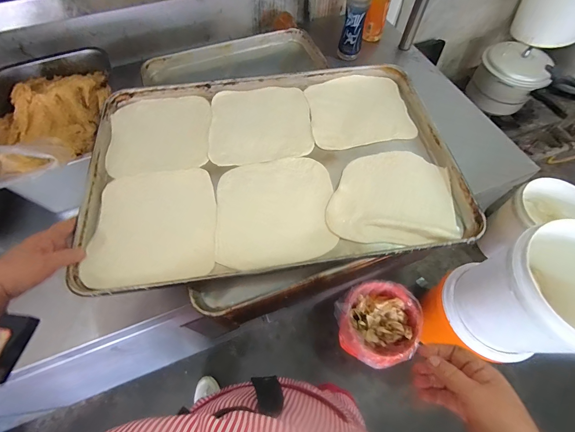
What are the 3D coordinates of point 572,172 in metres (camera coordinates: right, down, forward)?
(1.546, -0.239, 1.563)

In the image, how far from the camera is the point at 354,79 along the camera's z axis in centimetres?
59.9

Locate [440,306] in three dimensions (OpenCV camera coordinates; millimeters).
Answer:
(539, 319, 1021)

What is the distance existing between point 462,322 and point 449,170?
2.244ft

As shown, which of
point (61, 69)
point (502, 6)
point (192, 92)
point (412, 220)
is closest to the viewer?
point (412, 220)

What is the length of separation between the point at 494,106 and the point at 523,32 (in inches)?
12.92

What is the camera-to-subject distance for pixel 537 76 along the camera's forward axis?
1.161 m

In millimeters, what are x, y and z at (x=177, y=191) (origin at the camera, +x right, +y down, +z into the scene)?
(-182, -41, 468)

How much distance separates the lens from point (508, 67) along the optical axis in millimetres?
1207

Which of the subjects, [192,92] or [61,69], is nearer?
[192,92]

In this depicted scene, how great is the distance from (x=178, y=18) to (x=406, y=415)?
154.7 cm

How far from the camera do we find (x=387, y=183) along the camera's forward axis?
48.4cm

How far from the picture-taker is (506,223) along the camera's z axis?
49.05 inches

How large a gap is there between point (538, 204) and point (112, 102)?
169.9 centimetres

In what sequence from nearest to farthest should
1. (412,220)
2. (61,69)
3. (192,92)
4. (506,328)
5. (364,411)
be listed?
(412,220), (192,92), (61,69), (506,328), (364,411)

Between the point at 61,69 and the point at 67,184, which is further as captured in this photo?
the point at 61,69

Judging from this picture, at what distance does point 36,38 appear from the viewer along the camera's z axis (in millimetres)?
784

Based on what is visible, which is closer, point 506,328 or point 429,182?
point 429,182

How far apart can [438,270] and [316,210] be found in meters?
1.156

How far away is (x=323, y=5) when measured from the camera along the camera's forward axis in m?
1.005

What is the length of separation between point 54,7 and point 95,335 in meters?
0.620

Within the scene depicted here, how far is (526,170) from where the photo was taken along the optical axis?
725 millimetres

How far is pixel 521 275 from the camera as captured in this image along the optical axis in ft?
2.206
